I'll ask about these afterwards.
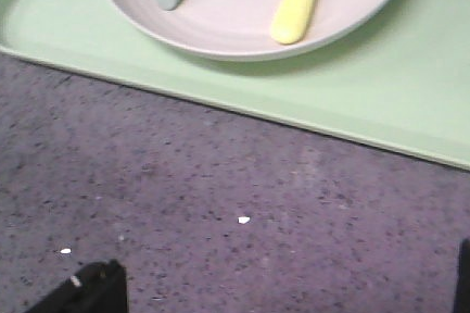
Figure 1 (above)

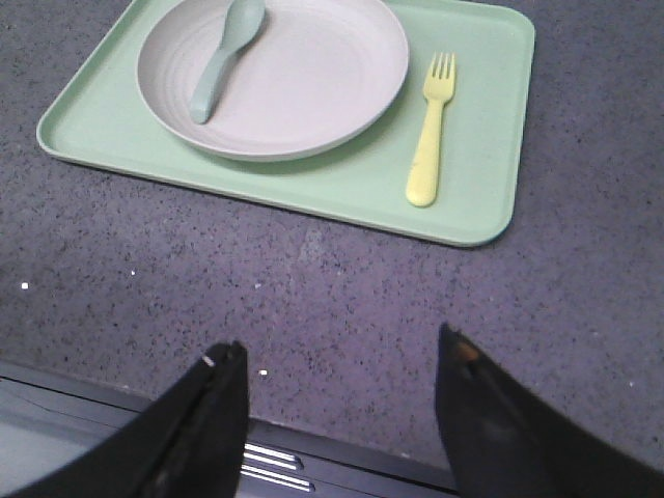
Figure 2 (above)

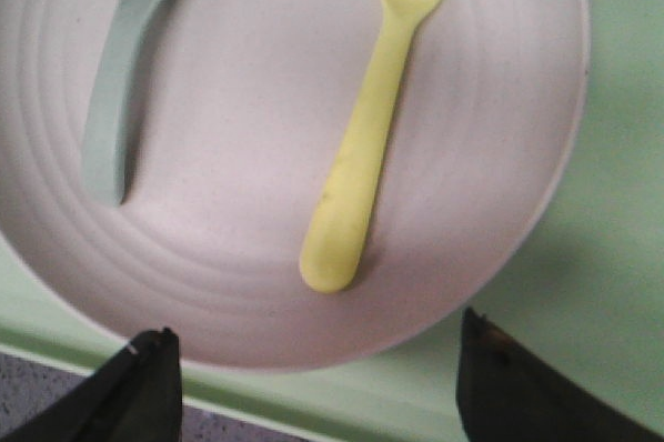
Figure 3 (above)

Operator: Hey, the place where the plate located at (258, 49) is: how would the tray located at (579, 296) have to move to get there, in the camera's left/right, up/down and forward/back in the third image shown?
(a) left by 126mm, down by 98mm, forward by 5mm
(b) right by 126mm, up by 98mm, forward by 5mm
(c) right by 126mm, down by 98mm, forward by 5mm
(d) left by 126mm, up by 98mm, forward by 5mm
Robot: d
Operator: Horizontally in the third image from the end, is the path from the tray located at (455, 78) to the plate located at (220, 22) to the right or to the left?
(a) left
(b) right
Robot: a
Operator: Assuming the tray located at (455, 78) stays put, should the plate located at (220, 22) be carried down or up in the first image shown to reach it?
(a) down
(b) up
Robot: a
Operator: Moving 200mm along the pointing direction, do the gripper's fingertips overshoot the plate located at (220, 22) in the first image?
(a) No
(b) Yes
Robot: a
